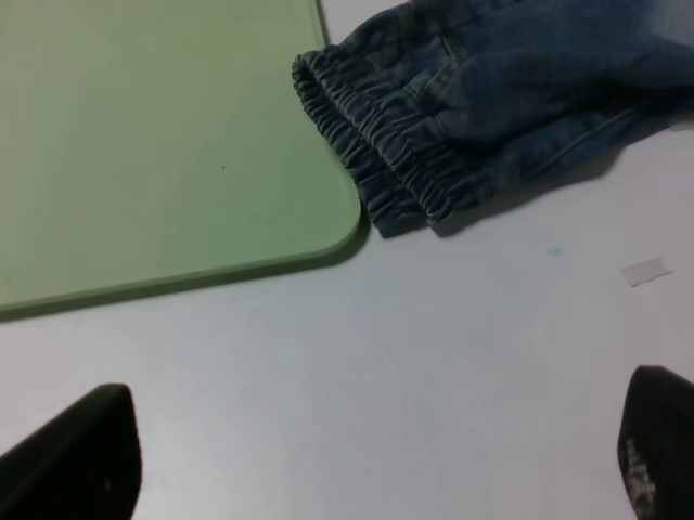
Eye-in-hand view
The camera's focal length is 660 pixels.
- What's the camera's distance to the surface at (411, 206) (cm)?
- Approx. 38.6 centimetres
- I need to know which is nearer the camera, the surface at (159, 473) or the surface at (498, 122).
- The surface at (159, 473)
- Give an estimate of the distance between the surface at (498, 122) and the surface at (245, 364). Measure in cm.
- Approx. 19.7 centimetres
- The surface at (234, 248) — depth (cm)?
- Approx. 38.8 centimetres
